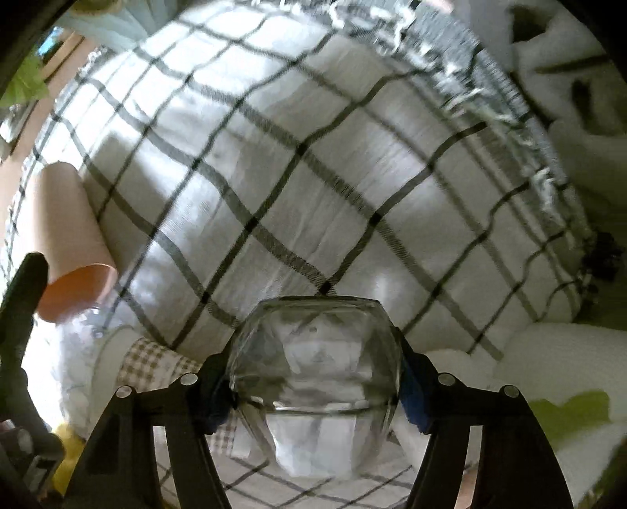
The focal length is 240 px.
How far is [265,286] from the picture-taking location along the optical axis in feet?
0.50

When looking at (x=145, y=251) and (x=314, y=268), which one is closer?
(x=314, y=268)

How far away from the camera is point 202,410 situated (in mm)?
63

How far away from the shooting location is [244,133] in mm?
157

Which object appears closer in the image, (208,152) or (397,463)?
(397,463)

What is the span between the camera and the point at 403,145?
12.4cm

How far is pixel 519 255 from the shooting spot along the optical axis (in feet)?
0.34

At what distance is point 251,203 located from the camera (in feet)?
0.51

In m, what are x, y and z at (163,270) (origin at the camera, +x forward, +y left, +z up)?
(0.184, 0.133, -0.002)

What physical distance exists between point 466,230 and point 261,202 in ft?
0.42

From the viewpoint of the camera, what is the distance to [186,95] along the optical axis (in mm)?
180

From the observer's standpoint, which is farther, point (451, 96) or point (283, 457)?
point (451, 96)

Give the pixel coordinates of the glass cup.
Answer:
(316, 376)

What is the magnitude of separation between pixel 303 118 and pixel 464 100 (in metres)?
0.11

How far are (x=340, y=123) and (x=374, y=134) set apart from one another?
0.02 m

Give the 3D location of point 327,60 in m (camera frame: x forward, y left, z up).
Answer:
(0.135, -0.010, 0.161)

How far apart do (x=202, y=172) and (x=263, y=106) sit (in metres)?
0.07

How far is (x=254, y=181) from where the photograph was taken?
0.15m
